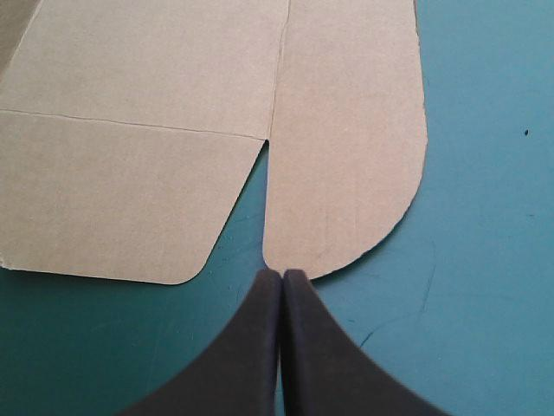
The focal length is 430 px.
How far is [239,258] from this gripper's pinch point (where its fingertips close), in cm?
11.5

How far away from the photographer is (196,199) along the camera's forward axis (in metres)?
0.246

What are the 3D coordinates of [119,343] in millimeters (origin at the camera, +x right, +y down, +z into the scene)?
(-80, 80, 220)

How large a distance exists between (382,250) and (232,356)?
0.176m

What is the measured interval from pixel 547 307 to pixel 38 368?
0.853 ft

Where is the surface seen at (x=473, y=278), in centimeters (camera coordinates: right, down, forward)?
(10.5, 4.8, 22.9)

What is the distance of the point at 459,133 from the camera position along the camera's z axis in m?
0.268

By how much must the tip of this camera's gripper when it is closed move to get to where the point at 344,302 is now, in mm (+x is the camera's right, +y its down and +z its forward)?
(35, 28, 105)

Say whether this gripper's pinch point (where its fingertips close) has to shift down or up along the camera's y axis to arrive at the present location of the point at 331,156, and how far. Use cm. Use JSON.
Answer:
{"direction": "up", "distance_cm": 5.1}

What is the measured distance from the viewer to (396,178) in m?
0.252

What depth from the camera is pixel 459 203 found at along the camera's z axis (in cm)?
24.8

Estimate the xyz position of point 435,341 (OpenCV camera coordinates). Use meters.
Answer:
(0.080, 0.077, 0.216)

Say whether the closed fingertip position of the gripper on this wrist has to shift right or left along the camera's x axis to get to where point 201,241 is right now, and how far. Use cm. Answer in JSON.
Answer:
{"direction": "left", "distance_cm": 4.3}

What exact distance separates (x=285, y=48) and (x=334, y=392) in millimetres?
262

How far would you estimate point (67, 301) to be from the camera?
232mm

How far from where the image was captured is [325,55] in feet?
0.962

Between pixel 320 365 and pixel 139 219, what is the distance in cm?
18.9

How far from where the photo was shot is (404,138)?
26.3cm

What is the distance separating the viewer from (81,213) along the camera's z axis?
245 millimetres

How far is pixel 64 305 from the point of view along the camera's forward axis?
231mm

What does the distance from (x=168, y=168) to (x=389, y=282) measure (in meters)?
0.142

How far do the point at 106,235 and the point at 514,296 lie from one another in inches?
8.67
